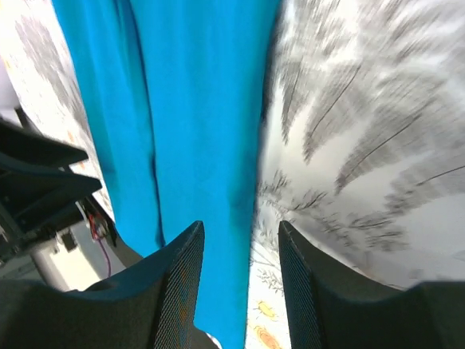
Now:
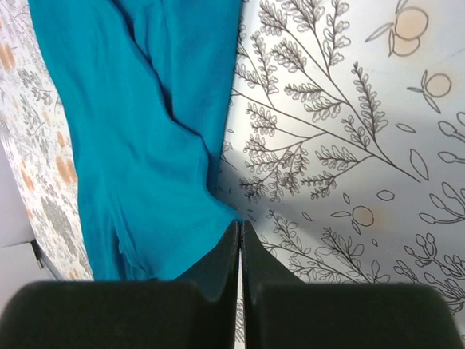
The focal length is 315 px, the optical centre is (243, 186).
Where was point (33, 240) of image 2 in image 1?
[18, 108]
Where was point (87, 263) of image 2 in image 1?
[85, 114]
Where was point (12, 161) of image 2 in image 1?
out of view
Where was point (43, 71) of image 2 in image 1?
out of view
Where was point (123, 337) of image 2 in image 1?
on the gripper
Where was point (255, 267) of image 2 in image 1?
on the gripper
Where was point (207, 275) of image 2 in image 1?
on the gripper
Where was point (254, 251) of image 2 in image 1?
on the gripper
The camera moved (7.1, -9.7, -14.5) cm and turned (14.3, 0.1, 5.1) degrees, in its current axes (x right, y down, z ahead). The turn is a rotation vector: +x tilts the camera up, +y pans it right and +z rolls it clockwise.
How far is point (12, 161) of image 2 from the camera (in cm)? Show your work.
In image 1: out of view, so can't triangulate
Estimated depth ~ 64.2 cm
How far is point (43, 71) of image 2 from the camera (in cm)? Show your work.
In image 1: out of view, so can't triangulate
Estimated depth ~ 33.0 cm
